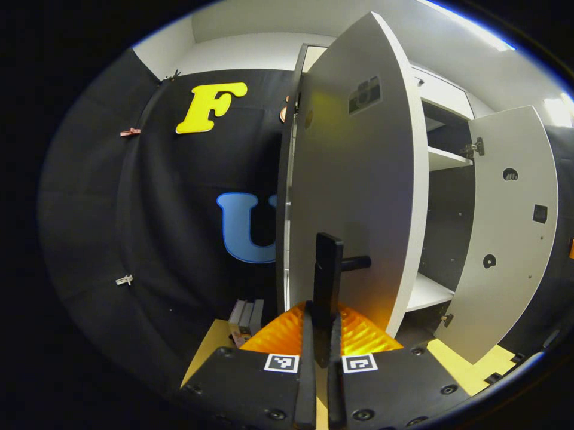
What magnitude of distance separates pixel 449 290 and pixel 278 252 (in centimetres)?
54.3

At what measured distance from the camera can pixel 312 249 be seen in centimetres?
22.5

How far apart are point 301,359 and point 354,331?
0.126 ft

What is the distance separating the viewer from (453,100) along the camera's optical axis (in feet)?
0.91

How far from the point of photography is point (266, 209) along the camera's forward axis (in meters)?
0.71

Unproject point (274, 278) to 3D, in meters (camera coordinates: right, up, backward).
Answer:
(-0.057, -0.292, -0.740)

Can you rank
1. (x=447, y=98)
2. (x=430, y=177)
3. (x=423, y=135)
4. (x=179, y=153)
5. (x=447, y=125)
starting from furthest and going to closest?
1. (x=179, y=153)
2. (x=430, y=177)
3. (x=447, y=125)
4. (x=447, y=98)
5. (x=423, y=135)

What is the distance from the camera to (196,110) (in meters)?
0.65

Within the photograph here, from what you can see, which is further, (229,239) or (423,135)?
(229,239)

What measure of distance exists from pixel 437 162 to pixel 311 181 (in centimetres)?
45.7

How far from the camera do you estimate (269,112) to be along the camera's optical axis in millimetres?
687

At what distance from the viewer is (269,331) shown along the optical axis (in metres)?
0.09

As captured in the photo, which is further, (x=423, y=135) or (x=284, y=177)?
(x=284, y=177)

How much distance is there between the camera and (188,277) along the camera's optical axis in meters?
0.71

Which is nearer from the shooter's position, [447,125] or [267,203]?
[447,125]

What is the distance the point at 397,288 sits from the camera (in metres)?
0.09

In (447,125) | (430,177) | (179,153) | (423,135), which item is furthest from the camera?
(179,153)

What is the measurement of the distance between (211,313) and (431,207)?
3.477ft

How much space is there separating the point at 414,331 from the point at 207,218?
0.88 metres

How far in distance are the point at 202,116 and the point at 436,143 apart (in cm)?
92.0

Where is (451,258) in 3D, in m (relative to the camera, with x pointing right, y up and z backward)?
(0.496, -0.156, -0.413)

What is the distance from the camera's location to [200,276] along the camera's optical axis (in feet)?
2.35

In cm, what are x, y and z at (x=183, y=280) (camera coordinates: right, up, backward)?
(-47.0, -31.5, -71.1)
